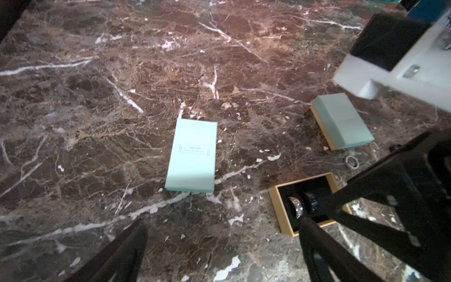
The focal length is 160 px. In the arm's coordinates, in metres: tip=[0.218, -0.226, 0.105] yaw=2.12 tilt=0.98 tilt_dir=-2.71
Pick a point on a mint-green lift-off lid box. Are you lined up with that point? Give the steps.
Mint-green lift-off lid box: at (193, 153)
Going straight down, the gripper lands at: (208, 228)
Error right in the image ≈ -0.022 m
Error up in the image ≈ 0.070 m
Image right, in the arm's axes = (cos(yaw), sin(yaw)) = (cos(2.12), sin(2.12)) = (-0.522, 0.853)
Image up, in the arm's axes = (-sin(yaw), cos(yaw)) = (-0.853, -0.522)
Move = error right * image right + error up * image up = -0.022 * (-0.522, 0.853) + 0.070 * (-0.853, -0.522) = (-0.048, -0.055) m
New position = tip + move = (0.218, -0.226) + (-0.048, -0.055) = (0.170, -0.281) m
Length of the move = sqrt((-0.048)^2 + (-0.055)^2) = 0.073 m
Lined up (within 0.02 m)? 0.073 >= 0.02, so no
